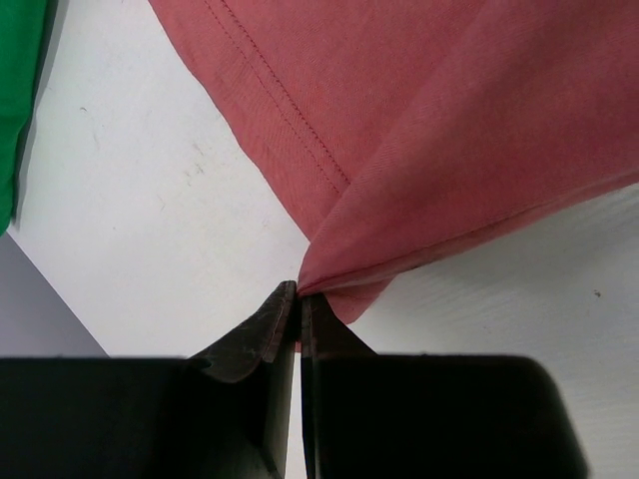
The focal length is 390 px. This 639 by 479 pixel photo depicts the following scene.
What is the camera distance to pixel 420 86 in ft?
0.413

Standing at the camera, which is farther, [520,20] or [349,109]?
[349,109]

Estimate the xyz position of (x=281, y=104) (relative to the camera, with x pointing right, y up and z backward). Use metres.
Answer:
(-0.013, 0.055, -0.152)

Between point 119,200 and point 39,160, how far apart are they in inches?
3.03

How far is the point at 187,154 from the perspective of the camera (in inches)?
7.37

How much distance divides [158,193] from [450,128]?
0.510 ft

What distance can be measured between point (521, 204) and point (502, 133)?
0.075 feet

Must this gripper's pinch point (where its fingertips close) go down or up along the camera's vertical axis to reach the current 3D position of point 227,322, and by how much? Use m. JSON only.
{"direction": "down", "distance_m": 0.029}

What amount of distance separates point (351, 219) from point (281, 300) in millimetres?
42

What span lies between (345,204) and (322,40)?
5.7 cm

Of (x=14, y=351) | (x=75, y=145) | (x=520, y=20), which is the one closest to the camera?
(x=520, y=20)

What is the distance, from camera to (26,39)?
18.9 centimetres

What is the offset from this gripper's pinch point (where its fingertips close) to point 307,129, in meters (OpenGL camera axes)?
(0.002, 0.062, -0.002)

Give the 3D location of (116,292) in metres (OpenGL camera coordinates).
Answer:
(-0.145, -0.034, -0.283)

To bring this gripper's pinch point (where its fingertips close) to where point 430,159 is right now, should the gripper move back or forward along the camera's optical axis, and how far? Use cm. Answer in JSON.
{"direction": "back", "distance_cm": 2.3}

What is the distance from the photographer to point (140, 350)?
30.4 centimetres

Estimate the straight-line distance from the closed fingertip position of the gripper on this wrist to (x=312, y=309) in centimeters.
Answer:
3.8

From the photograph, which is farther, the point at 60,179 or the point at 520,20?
the point at 60,179

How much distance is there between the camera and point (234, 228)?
0.193 metres

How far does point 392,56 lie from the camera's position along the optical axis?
0.126 m

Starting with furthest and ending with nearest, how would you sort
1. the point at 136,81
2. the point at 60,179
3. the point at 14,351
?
the point at 14,351 > the point at 60,179 > the point at 136,81

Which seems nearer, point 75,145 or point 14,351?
point 75,145

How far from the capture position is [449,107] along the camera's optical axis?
0.118 metres

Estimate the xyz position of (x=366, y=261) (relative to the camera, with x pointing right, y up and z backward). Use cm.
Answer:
(1.8, -0.6, -14.1)

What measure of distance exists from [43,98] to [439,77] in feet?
0.738

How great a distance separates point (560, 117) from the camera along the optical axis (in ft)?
0.359

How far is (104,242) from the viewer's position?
0.260m
